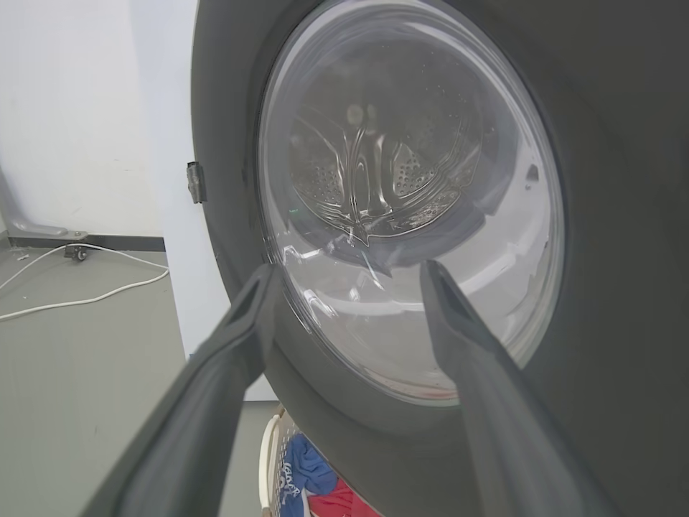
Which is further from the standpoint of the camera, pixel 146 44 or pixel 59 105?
pixel 59 105

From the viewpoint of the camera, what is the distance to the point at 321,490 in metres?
0.496

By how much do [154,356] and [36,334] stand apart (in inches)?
11.55

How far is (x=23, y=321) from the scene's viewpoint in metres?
0.851

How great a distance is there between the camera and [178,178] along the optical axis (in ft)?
1.440

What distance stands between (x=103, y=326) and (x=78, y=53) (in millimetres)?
658

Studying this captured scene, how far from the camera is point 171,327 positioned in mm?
859

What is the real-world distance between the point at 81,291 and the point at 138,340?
11.26 inches

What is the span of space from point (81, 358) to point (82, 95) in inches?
25.40

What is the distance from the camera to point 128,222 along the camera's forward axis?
109.4 centimetres

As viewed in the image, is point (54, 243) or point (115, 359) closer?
point (115, 359)

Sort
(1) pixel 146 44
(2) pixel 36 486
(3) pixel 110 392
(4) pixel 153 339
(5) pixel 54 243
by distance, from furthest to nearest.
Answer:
1. (5) pixel 54 243
2. (4) pixel 153 339
3. (3) pixel 110 392
4. (2) pixel 36 486
5. (1) pixel 146 44

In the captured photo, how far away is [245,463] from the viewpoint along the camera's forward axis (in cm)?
58.3

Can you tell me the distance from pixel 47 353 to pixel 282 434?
608mm

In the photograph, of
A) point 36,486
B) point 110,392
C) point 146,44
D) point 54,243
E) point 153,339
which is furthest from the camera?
point 54,243

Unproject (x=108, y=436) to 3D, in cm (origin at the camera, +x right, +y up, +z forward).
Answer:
(-40.6, -30.7, 62.3)

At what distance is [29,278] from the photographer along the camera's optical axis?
3.256 feet

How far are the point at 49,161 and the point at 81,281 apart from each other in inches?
13.50

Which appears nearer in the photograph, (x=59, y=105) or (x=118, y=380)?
(x=118, y=380)

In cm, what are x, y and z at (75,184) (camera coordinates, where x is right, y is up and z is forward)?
(-76.5, 21.1, 101.8)

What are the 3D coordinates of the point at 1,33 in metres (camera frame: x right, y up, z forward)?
(-0.811, 0.531, 0.806)

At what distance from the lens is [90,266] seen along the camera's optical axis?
1.065 meters

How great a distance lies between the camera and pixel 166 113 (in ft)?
1.315
